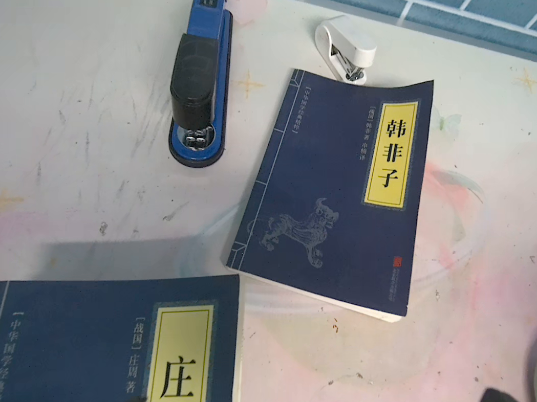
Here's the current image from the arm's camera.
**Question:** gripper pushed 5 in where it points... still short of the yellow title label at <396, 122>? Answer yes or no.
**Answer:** yes

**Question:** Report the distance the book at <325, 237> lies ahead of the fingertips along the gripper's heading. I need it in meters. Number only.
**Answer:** 0.157

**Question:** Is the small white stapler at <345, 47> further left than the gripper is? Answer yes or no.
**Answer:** no

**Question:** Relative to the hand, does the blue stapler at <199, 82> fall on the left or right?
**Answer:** left

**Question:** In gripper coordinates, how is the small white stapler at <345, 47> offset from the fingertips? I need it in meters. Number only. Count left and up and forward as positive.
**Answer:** -0.026, 0.066, 0.268

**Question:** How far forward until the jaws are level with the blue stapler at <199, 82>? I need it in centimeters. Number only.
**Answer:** 17.3

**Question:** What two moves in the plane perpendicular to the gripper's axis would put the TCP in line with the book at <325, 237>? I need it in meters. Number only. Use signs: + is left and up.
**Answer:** -0.007, -0.050

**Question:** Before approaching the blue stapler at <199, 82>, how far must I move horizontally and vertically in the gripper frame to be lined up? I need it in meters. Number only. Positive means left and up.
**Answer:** 0.077, 0.053

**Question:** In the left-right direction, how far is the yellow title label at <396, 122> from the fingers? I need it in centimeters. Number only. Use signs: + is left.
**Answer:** -6.8

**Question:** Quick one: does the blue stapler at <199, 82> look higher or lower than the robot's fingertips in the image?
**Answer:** higher

